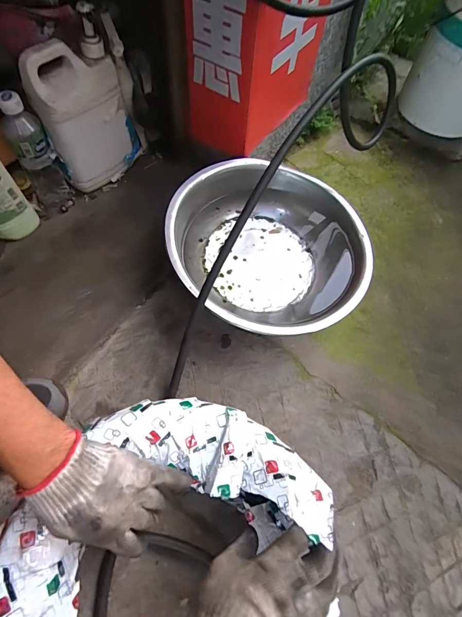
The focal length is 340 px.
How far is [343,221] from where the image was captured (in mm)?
635

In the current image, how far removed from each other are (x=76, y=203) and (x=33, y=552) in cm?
58.6

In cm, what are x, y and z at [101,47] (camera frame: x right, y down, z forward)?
(-21.2, -42.6, 55.1)

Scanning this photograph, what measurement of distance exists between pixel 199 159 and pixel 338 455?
0.629 m

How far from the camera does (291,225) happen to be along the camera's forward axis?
2.236 ft

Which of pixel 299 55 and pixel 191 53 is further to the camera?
pixel 299 55

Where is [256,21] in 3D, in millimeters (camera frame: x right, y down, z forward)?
(38, -417, 490)

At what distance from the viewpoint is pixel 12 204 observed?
1.895 feet

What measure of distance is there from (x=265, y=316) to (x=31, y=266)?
0.431 meters

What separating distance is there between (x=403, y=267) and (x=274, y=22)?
1.728ft

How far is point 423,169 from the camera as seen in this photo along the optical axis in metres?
0.980

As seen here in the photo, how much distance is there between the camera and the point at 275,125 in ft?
2.378

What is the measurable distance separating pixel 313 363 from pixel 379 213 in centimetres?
44.2

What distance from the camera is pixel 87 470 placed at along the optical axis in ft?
1.076

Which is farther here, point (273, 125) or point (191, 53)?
point (273, 125)

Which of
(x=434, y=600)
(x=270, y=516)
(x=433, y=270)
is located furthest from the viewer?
(x=433, y=270)

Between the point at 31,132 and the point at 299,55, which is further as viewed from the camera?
the point at 299,55

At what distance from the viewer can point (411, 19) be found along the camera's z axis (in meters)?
1.150

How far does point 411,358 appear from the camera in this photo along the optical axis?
25.86 inches

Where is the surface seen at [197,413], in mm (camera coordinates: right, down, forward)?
(-43, 133, 427)

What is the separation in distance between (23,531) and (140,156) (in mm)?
680

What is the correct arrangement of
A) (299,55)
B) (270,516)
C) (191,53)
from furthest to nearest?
(299,55) → (191,53) → (270,516)

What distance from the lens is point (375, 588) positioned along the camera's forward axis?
1.577 feet
